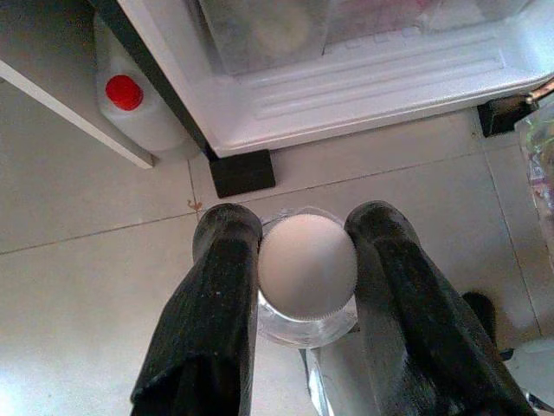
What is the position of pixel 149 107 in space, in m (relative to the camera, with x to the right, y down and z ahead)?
(-0.166, -0.128, 0.449)

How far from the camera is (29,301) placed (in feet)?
2.151

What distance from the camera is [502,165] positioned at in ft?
2.117

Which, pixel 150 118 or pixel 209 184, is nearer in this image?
pixel 150 118

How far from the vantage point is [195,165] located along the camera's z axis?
66.3cm

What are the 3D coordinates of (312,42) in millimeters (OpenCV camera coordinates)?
(52, -257, 550)

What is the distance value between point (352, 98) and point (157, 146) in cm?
32.5

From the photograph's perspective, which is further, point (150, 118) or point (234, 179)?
point (234, 179)

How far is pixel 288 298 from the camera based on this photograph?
87 mm

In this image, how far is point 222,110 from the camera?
559 millimetres

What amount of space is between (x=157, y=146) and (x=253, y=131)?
0.501 ft

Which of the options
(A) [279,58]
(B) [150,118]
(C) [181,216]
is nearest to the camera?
(B) [150,118]

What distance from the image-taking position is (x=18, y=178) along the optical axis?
2.225 feet

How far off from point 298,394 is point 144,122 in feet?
1.673

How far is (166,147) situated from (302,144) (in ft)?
0.788

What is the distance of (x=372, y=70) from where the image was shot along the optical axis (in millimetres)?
587

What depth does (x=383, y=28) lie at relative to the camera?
560 millimetres

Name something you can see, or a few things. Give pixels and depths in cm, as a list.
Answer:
- red cap [131,99]: 43.7 cm
- black block [243,172]: 62.8 cm
- white cap [307,266]: 8.9 cm
